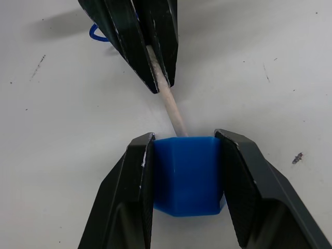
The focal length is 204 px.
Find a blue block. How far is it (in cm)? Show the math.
Location: (187, 173)
Edge pixels: (186, 137), (190, 215)
Span in the image = √((190 − 186)² + (215 − 137)²) = 78 px
True span ≈ 3.0 cm
Depth = focal length × true span ÷ span in the image = 204 × 3.0 ÷ 78 = 7.8 cm
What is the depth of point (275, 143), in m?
0.101
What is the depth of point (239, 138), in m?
0.080
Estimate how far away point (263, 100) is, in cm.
10.8
